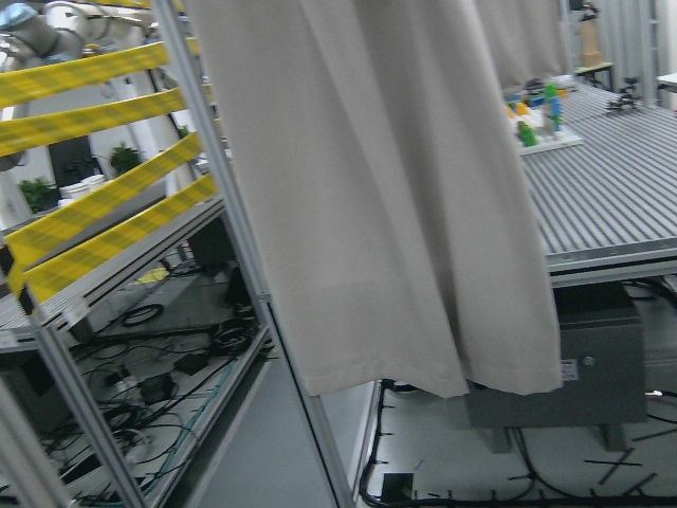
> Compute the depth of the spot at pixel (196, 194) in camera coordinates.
2126 mm.
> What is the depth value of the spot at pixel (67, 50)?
1691 mm.
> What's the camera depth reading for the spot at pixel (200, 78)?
925 mm.
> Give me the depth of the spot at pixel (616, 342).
1144 mm.
